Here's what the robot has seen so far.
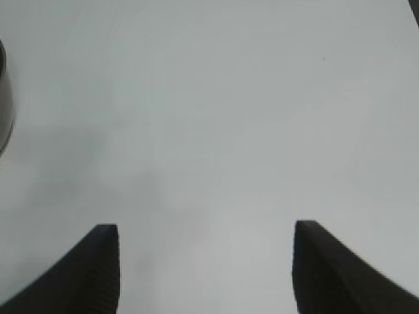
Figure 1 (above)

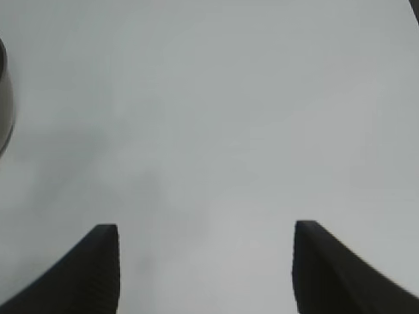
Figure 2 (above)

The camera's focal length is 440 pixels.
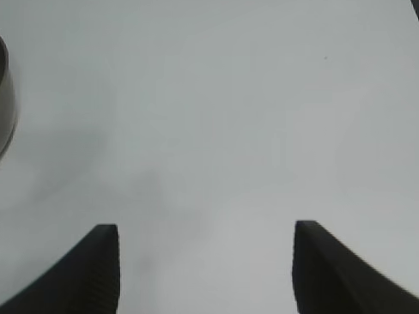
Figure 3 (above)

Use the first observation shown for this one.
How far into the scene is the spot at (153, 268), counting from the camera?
~13.0 inches.

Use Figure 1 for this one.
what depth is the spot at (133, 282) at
~12.7 inches.

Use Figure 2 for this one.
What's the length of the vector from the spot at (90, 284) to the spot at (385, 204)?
~12.5 inches.

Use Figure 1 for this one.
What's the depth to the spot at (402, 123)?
~16.6 inches.

